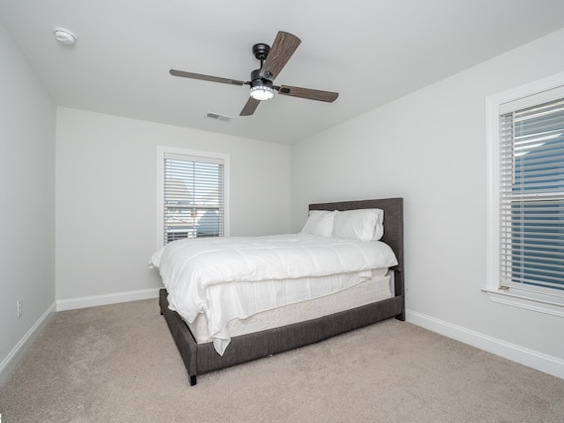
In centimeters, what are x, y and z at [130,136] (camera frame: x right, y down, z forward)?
(-210, -105, 380)

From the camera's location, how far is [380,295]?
274 cm

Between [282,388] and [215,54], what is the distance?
8.50ft

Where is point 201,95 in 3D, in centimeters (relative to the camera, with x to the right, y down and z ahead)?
(-90, -131, 307)

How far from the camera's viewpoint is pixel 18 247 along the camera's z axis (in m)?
2.27

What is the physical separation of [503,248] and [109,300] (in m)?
4.46

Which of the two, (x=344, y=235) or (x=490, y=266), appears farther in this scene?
(x=344, y=235)

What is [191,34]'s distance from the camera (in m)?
2.03

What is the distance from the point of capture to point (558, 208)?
1.91 m

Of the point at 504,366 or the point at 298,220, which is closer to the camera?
the point at 504,366

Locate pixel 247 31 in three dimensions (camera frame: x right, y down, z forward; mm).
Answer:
(-250, -1319, 1968)

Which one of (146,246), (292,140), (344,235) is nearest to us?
(344,235)

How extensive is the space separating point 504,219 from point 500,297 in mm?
651

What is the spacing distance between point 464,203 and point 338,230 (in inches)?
52.9

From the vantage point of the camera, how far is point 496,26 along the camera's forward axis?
186cm

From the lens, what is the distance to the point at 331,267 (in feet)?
7.71

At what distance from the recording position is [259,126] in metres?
4.06

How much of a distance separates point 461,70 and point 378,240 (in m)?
1.82

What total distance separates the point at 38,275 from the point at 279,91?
116 inches

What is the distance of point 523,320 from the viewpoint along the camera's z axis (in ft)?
6.64

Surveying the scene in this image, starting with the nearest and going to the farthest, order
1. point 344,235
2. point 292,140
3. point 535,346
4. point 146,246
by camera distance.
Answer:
point 535,346
point 344,235
point 146,246
point 292,140

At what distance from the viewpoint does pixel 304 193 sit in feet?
15.5

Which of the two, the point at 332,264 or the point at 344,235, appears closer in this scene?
the point at 332,264
